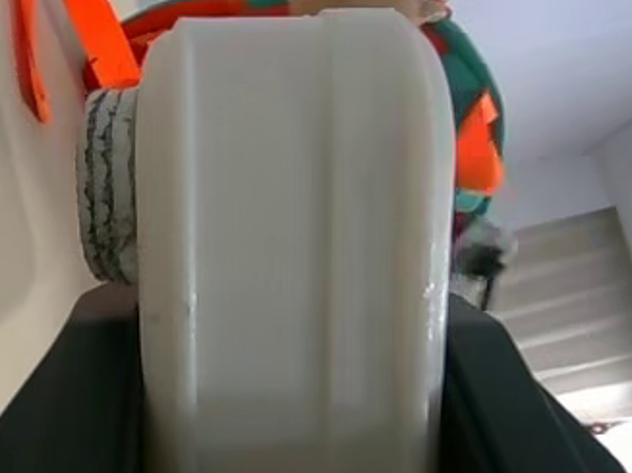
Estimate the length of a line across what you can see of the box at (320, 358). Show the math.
Physical span ≈ 2.6 cm
Opposite edges: (142, 358), (443, 358)
Apparent span = 443 − 142 = 301 px
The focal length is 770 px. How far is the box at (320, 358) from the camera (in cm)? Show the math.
Depth = focal length × physical span ÷ apparent span = 770 × 2.6 ÷ 301 = 6.7 cm
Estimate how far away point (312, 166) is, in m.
0.065
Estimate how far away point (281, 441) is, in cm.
6.5
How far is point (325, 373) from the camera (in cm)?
6.4
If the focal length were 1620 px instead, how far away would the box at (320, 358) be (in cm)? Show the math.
Depth = focal length × physical span ÷ apparent span = 1620 × 2.6 ÷ 301 = 14.0 cm
